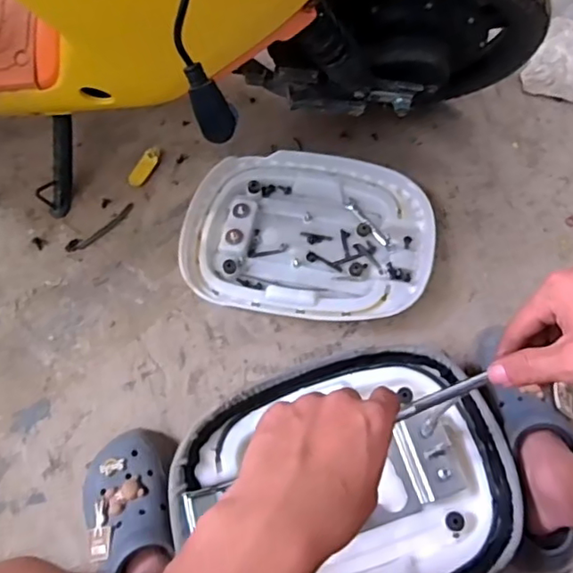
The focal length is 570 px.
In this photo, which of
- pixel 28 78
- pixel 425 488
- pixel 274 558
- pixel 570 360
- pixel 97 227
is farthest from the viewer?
pixel 97 227

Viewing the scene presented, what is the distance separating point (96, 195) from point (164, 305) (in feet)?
0.751

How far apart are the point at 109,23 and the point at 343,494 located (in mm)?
472

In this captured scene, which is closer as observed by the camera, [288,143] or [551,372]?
[551,372]

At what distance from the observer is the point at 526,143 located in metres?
0.900

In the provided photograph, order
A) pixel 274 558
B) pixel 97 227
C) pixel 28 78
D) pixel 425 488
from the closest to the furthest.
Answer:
pixel 274 558, pixel 425 488, pixel 28 78, pixel 97 227

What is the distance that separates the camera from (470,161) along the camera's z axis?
895mm

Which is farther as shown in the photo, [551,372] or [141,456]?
[141,456]

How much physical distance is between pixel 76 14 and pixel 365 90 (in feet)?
1.191

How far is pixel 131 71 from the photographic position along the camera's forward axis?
2.194 ft

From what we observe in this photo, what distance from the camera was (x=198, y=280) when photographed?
825 millimetres

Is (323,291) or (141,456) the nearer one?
(141,456)

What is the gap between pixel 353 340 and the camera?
79.3 cm

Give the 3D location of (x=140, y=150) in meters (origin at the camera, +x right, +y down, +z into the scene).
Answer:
(-0.245, -0.229, 0.948)

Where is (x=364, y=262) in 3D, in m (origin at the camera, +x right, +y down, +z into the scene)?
(0.113, -0.036, 0.826)

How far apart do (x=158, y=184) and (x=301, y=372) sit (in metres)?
0.422

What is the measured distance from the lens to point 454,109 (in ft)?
3.070

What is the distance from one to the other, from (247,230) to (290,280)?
0.338ft

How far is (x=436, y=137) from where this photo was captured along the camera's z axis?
0.921 metres

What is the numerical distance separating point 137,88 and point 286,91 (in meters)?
0.190

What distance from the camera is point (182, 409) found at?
777mm

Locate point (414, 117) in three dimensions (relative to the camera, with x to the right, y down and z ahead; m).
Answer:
(0.217, -0.287, 0.937)

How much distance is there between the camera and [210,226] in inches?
34.15
